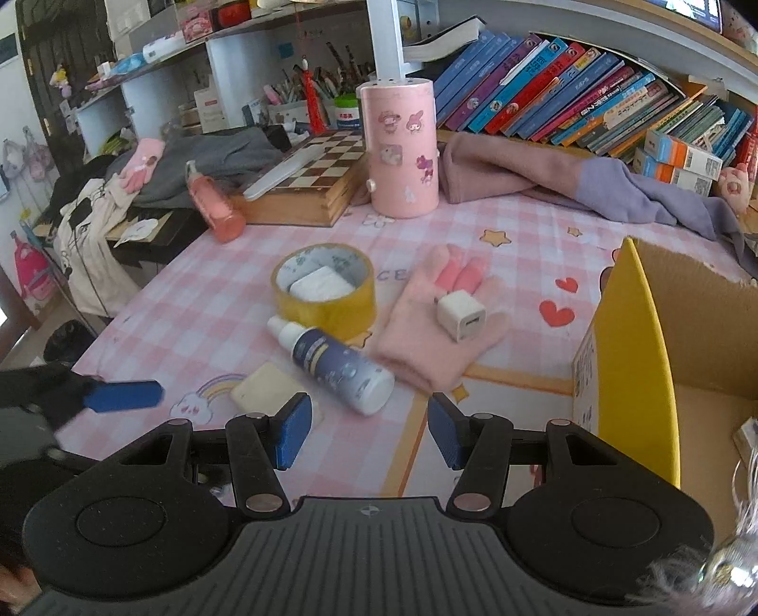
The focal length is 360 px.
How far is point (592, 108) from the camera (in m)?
0.40
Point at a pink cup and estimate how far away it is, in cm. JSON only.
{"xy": [398, 114], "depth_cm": 32.2}
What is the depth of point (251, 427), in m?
0.09
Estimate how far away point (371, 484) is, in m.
0.20
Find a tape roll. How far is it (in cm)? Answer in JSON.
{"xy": [346, 317], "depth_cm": 27.0}
